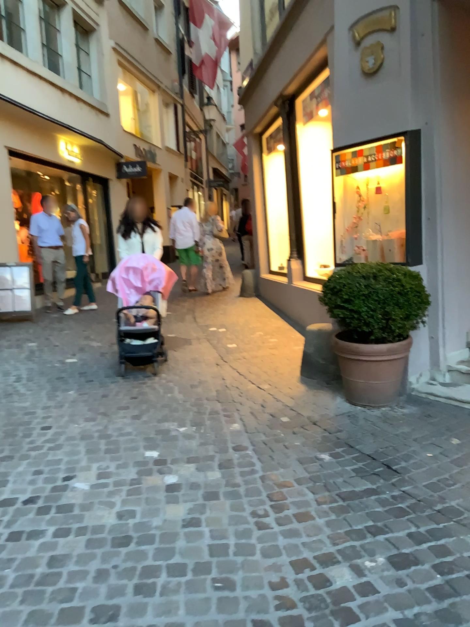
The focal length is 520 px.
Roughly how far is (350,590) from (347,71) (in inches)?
149

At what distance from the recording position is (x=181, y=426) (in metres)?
3.55

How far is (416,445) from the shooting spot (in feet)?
10.1

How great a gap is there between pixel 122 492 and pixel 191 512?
421 mm

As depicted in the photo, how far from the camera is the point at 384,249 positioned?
13.8 feet

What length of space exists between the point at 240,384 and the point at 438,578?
2.61 meters

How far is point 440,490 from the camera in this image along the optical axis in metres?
2.56

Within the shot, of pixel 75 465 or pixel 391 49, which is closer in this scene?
pixel 75 465

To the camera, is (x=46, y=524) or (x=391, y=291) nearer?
(x=46, y=524)

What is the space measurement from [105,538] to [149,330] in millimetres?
2715

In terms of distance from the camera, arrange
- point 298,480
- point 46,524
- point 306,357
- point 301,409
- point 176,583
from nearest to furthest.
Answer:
point 176,583, point 46,524, point 298,480, point 301,409, point 306,357

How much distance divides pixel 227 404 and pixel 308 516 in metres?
1.65

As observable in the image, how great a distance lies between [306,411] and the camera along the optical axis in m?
3.73

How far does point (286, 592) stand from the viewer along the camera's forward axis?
1889mm

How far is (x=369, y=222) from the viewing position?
4.28m

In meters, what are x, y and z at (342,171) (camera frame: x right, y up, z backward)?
(0.91, 1.13, -4.37)

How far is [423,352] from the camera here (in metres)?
4.02

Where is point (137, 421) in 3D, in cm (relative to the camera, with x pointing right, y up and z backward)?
(-68, -81, -366)

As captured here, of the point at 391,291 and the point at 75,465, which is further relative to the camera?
the point at 391,291

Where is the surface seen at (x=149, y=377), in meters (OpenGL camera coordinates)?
(-0.77, -0.64, -4.71)

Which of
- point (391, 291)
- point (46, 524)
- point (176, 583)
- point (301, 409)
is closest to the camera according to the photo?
point (176, 583)

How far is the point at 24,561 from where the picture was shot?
2.13 metres

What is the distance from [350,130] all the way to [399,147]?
0.50m
